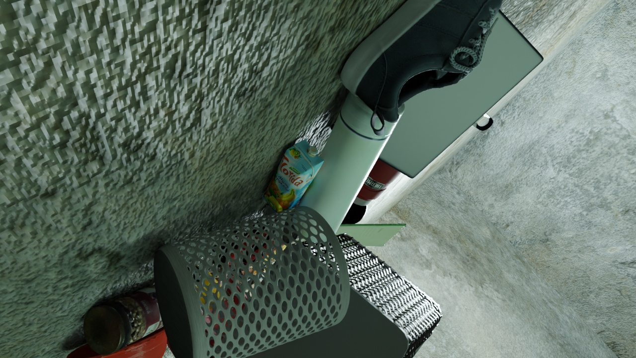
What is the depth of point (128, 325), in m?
0.531
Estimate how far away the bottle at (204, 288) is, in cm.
70.0
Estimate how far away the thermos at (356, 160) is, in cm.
57.6
